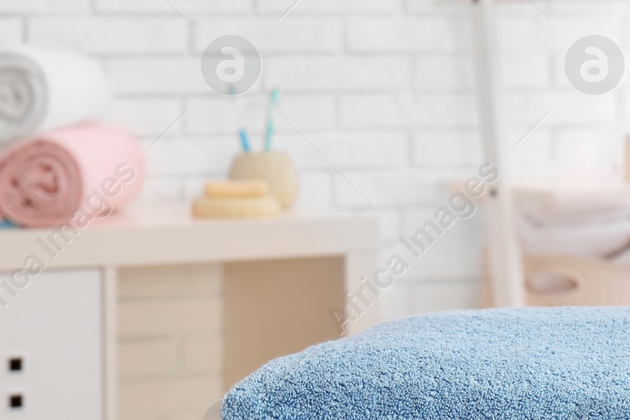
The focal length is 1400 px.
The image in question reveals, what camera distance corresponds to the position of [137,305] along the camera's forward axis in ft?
7.28

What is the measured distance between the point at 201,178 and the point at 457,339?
1.62 m

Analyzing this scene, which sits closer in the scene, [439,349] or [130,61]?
[439,349]

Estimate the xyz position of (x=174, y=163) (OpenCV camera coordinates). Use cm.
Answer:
(-22, -7, 227)

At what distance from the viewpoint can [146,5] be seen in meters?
2.25

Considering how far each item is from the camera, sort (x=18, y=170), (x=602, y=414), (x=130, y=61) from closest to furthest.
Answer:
(x=602, y=414)
(x=18, y=170)
(x=130, y=61)

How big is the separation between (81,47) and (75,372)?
1.92ft

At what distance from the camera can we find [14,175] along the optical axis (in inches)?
73.6

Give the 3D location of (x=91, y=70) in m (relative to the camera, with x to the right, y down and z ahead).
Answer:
(-0.32, -0.20, 2.07)

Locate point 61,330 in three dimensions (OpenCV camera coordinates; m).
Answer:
(-0.33, 0.16, 1.86)

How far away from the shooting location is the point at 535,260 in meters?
2.20

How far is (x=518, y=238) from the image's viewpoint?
2191mm

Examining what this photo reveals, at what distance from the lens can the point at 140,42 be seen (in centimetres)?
225

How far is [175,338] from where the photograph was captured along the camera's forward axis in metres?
2.24

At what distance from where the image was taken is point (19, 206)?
1861 mm

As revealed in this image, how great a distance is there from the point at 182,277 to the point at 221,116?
0.27m

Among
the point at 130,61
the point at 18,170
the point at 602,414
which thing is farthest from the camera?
the point at 130,61

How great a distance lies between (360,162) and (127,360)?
0.51 meters

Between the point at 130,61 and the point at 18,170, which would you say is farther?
the point at 130,61

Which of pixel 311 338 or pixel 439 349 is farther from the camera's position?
pixel 311 338

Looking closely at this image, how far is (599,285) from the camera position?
215 centimetres

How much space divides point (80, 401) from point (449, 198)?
807mm

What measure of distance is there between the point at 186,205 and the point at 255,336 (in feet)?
0.77
